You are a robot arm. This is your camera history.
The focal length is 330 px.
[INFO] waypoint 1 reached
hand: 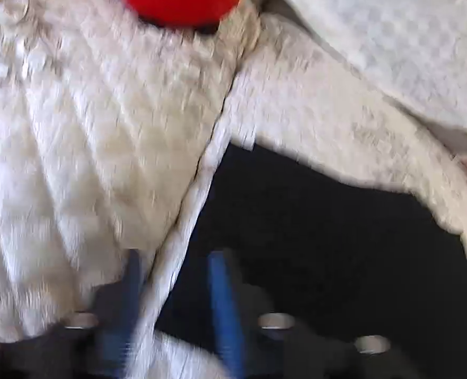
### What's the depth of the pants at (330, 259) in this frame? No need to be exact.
Its depth is about 0.22m.

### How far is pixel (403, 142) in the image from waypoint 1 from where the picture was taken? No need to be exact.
About 0.43m from the camera.

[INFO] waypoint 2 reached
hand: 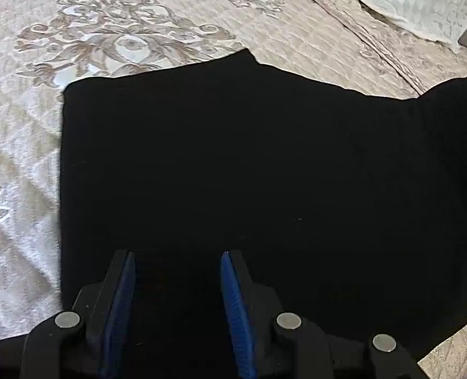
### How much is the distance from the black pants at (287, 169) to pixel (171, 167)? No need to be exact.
About 0.06m.

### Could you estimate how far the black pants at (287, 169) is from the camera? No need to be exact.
Estimated at 0.18m.

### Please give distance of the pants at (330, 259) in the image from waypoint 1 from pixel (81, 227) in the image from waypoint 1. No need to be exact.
~0.16m

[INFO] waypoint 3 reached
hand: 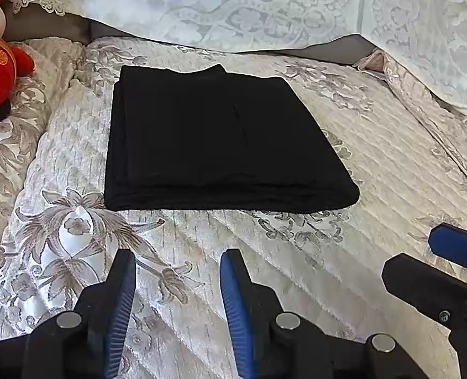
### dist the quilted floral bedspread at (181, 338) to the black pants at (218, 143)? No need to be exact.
Close to 0.16m.

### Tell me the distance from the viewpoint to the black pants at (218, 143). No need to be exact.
Maybe 0.28m.

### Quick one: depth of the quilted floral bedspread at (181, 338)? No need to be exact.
The quilted floral bedspread at (181, 338) sits about 0.19m away.

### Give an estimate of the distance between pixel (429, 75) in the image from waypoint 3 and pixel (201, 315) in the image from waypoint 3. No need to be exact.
Just about 0.64m.

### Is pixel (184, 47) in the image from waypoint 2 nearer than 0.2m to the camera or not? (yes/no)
no

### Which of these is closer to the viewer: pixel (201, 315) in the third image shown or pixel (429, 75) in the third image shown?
Pixel (201, 315) in the third image shown is nearer the lens.

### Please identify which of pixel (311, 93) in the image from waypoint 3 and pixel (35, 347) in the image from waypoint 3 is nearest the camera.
Pixel (35, 347) in the image from waypoint 3 is closer.

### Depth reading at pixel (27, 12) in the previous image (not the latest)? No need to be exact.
Maybe 0.24m.

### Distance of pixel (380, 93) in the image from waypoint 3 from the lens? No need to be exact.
Approximately 0.50m.

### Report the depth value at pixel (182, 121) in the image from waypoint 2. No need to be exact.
Estimated at 0.18m.

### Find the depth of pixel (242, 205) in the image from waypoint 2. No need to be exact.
0.16m.

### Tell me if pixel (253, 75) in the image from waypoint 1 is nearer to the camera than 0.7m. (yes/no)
yes

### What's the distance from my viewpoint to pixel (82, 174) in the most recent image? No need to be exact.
About 0.27m from the camera.

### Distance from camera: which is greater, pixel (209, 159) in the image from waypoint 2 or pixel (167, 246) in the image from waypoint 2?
Pixel (209, 159) in the image from waypoint 2 is more distant.

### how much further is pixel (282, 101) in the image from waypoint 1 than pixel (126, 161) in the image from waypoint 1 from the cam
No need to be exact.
Approximately 0.15m.

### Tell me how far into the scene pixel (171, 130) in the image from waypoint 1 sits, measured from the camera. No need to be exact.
That's 0.22m.

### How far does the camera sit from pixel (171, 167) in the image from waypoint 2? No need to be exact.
It's about 0.16m away.

